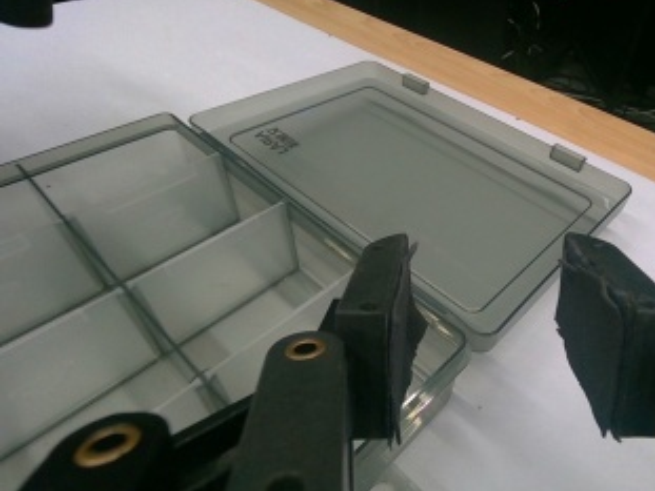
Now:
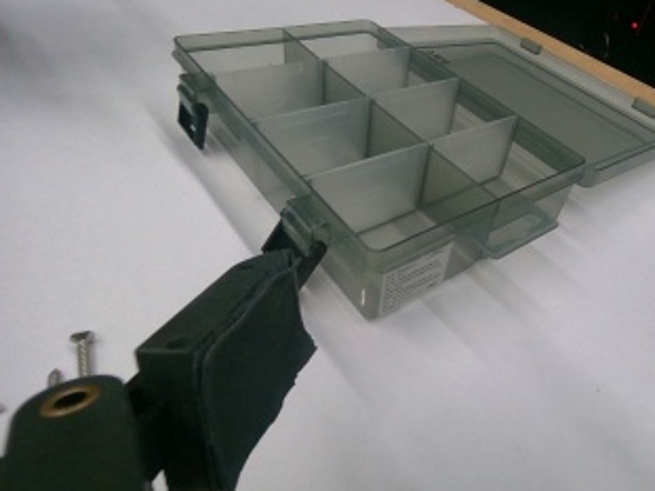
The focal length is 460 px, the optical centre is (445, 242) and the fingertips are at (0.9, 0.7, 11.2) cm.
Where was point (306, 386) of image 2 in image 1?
out of view
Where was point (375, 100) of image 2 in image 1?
[134, 288]
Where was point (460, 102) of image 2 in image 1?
[299, 226]
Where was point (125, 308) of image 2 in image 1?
out of view
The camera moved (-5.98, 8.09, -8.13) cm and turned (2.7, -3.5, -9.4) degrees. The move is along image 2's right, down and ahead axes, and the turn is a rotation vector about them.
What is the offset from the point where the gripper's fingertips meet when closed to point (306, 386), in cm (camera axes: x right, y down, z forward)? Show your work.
Match in image 1: out of view, so can't triangulate
Depth ≈ 16.5 cm
Right of the camera = (x − centre x) × depth ÷ focal length = (306 − 445) × 16.5 ÷ 460 = -5.0 cm
Down from the camera = (y − centre y) × depth ÷ focal length = (386 − 242) × 16.5 ÷ 460 = 5.2 cm
From the fingertips = (right, down, depth) − fingertips = (-5.0, 5.2, 16.5) − (0.9, 0.7, 11.2) = (-5.9, 4.5, 5.3) cm
Is that point where the fingertips would close? no
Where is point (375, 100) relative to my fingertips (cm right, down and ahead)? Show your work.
Match in image 1: (134, 288)
Lens distortion: small
Without the rotation = (134, 288) rotated by (-2.7, 3.5, 9.4) degrees = (167, 260)
Parallax in x = 167 − 375 = -208 px
Pixels from centre = 167 − 445 = -278 px
Depth = (focal length × move right − pixels from centre × move ahead) ÷ parallax = (460 × (-5.98) − (-278) × (-8.13)) ÷ (-208) = (-2750.8 − 2260.14) ÷ (-208) = -5010.94 ÷ (-208) = 24.1 cm
Right of the camera = (x − centre x) × depth ÷ focal length = (375 − 445) × 24.1 ÷ 460 = -3.7 cm
Down from the camera = (y − centre y) × depth ÷ focal length = (100 − 242) × 24.1 ÷ 460 = -7.4 cm
From the fingertips = (right, down, depth) − fingertips = (-3.7, -7.4, 24.1) − (0.9, 0.7, 11.2) = (-4.6, -8.1, 12.9) cm
Is that point where the fingertips would close? no
